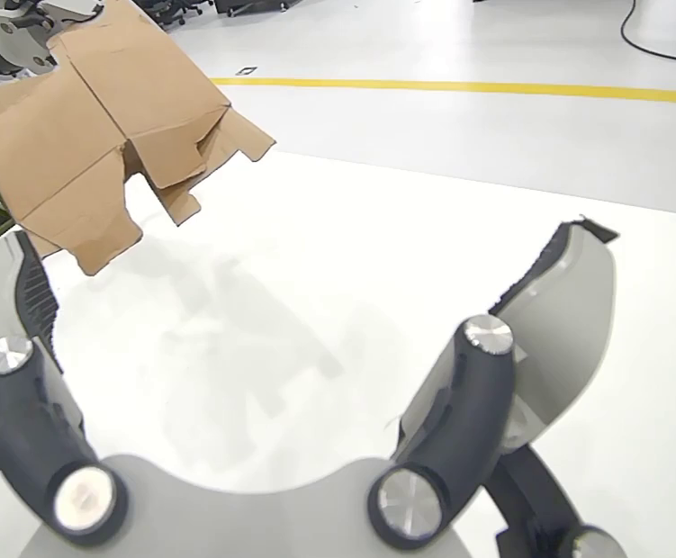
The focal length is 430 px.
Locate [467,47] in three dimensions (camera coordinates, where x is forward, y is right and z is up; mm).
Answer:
(2279, 701, 1241)

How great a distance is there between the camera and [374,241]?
48.6cm

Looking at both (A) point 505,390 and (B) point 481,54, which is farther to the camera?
(B) point 481,54

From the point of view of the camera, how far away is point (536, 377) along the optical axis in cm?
8.6

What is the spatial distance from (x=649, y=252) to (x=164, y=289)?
1.608 feet

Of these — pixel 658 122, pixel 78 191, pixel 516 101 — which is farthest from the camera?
pixel 516 101

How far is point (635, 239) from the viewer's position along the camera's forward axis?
1.417 feet

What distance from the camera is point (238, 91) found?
254.9 centimetres

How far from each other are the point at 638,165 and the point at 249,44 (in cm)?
278.5

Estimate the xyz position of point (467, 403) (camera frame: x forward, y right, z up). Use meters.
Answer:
(0.076, 0.020, -0.020)

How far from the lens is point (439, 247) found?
466 mm

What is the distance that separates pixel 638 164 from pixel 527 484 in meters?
1.669

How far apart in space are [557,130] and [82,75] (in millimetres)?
1741

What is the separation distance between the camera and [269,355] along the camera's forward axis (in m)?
0.412

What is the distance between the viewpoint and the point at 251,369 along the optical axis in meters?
0.406

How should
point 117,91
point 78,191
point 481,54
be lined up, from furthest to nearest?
point 481,54
point 117,91
point 78,191

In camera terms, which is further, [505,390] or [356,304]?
[356,304]

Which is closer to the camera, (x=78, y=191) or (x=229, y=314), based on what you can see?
(x=78, y=191)

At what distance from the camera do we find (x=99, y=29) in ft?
0.949

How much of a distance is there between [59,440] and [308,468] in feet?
0.979

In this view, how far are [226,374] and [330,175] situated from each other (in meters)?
0.305

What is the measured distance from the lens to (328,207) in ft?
1.768

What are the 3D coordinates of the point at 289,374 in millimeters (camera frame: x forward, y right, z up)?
(396, -47, -85)
